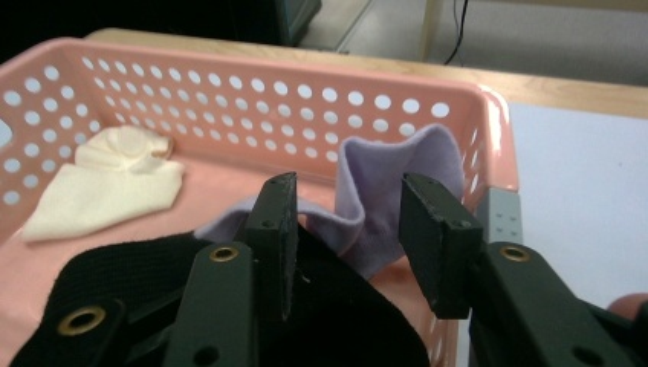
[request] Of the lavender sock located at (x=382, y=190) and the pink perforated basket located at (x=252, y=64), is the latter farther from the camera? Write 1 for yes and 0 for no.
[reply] 1
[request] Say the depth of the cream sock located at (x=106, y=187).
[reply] 9 inches
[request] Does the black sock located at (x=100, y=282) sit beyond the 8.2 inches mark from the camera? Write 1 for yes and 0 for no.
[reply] 0
